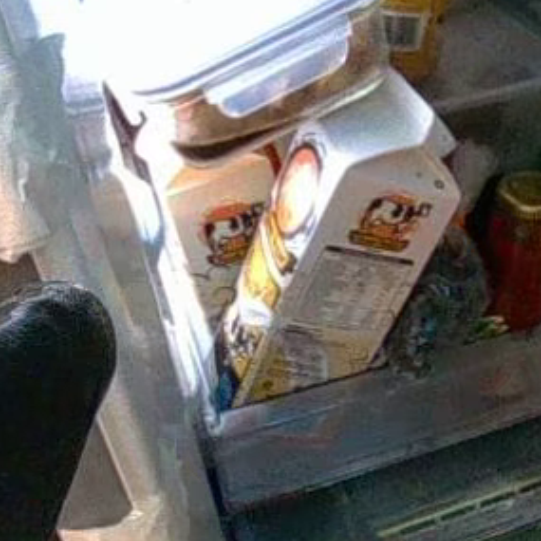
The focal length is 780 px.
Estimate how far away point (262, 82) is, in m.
0.345
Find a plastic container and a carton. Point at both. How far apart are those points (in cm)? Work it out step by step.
Plastic container: at (228, 44), depth ≈ 33.6 cm
Carton: at (363, 205), depth ≈ 36.8 cm
Offset in the image plane ≈ 9.1 cm
Depth offset = 36.8 - 33.6 = 3.2 cm
Straight-line distance = sqrt(offset in the image plane^2 + depth offset^2) = sqrt(9.1^2 + 3.2^2) = 9.6 cm
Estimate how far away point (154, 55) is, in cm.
33.3
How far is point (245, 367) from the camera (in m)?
0.424
